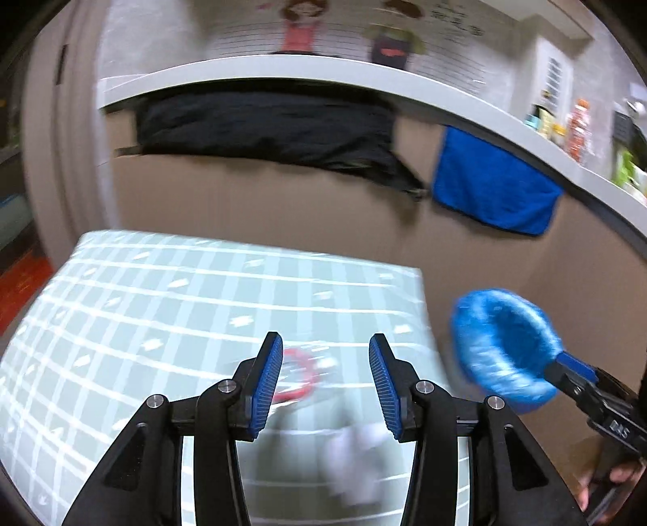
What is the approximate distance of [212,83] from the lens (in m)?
0.385

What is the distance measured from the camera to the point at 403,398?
71 millimetres

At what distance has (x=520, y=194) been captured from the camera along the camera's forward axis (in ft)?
1.327

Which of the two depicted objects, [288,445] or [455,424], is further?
[288,445]

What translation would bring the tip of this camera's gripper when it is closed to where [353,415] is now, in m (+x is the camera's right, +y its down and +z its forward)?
(0.027, 0.096, 0.069)

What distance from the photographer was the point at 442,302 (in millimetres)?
617

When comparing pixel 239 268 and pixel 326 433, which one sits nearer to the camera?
pixel 326 433

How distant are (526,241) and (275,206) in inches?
24.72

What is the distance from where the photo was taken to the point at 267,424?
18.2cm

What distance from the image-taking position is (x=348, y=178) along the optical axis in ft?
1.589

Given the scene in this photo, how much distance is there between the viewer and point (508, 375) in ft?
0.810

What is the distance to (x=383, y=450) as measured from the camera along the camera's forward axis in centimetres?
17.4

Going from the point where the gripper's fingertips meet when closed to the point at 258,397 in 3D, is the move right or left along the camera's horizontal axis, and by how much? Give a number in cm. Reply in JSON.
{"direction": "left", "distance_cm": 2.2}

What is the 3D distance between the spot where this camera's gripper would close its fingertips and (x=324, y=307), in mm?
167

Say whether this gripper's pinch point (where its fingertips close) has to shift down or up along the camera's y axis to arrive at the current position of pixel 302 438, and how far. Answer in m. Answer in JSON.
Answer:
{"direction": "down", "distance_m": 0.106}

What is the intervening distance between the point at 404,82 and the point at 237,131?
343mm

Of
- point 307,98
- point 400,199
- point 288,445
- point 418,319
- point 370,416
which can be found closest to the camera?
point 288,445

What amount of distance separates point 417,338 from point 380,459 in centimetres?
15.8

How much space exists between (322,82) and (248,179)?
0.880 ft

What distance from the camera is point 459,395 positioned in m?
0.323

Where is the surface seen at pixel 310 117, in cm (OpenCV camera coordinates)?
(-2.7, -30.0, 41.4)

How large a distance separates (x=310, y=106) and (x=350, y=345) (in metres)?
0.428

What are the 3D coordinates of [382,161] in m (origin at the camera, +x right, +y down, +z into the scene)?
(0.111, -0.213, 0.434)

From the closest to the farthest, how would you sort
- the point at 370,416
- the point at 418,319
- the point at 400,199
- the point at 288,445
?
the point at 288,445, the point at 370,416, the point at 418,319, the point at 400,199

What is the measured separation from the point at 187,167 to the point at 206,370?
528 millimetres

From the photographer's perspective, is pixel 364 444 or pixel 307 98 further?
pixel 307 98

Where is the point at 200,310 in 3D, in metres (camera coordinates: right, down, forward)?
(-0.145, 0.045, 0.263)
